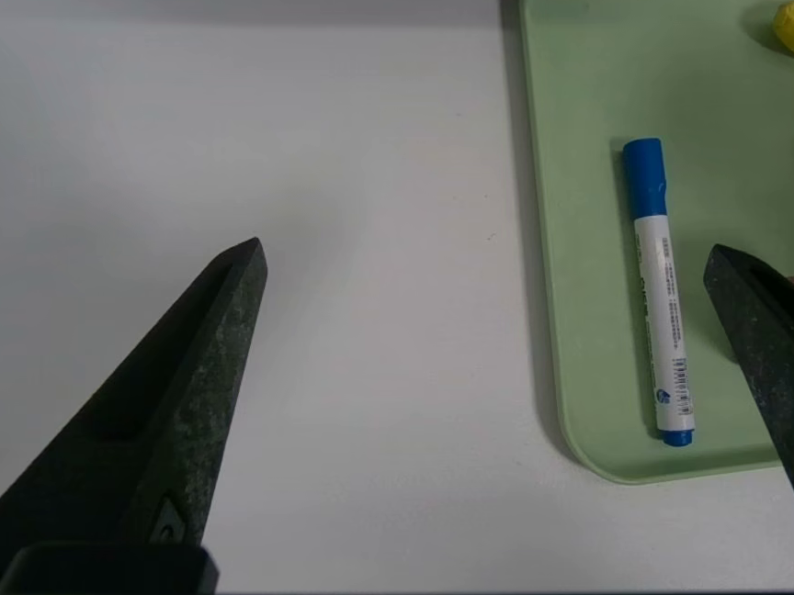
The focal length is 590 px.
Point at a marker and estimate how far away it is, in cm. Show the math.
Position in the image: (644, 149)
Edges: (640, 139), (678, 446)
Apparent size = √((678 - 640)² + (446 - 139)²) = 309 px
Physical size ≈ 14.4 cm
Distance from the camera = focal length × physical size / apparent size = 590 × 14.4 / 309 = 27.5 cm
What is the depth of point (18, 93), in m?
0.253
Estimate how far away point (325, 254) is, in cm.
26.6
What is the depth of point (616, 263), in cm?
28.8
